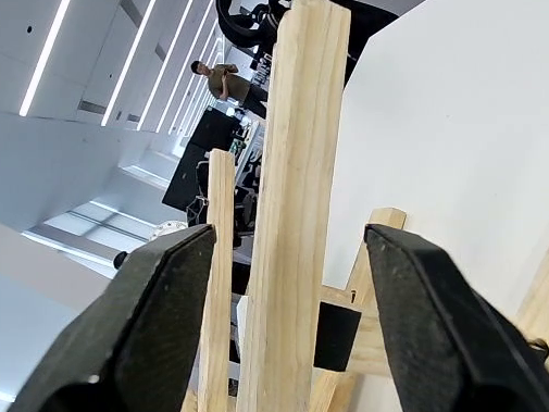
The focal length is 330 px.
Operator: does the spot at x=182, y=237 sit closer to the lens than the spot at x=397, y=190 does
Robot: Yes
Operator: What's the as-the-crow-flies distance from the spot at x=182, y=237 to the spot at x=533, y=11?
Robot: About 14.7 inches, straight-line.
Operator: Estimate the camera's range to the spot at x=392, y=360.
Robot: The depth is 3.1 inches.
Operator: The spot at x=397, y=190 to the spot at x=508, y=247, how far?
Robot: About 6.6 inches, straight-line.
Operator: Would you say the spot at x=508, y=247 or the spot at x=456, y=201 is farther from the camera?
Robot: My answer is the spot at x=456, y=201.
Operator: So how far away from us is the spot at x=531, y=321 in this picture?
Robot: About 5.4 inches from the camera.
